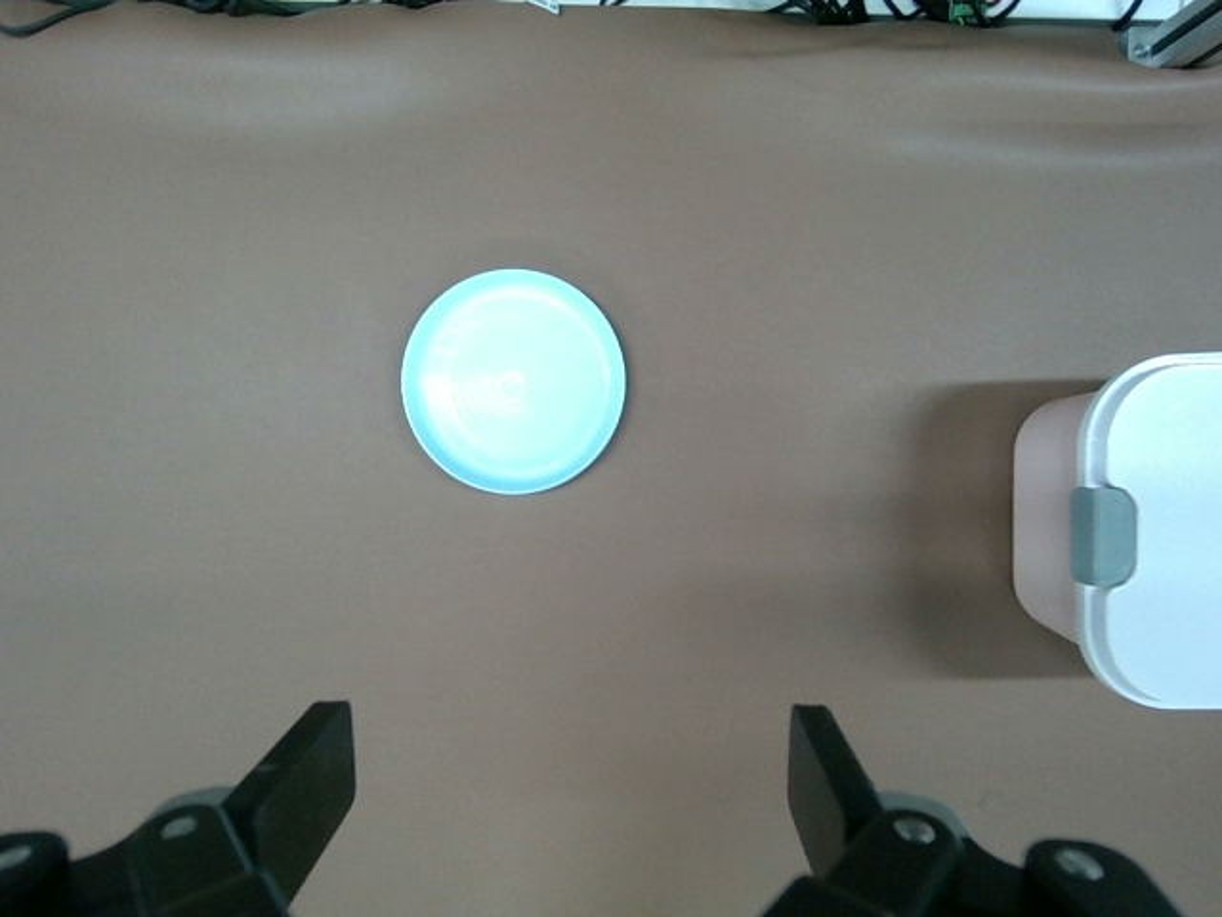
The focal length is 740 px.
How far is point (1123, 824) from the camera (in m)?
0.650
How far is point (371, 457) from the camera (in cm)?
63.4
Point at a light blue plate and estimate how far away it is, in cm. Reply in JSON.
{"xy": [512, 379], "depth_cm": 62.5}
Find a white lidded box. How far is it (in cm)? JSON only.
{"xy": [1146, 554], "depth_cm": 48.5}
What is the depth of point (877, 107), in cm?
62.4
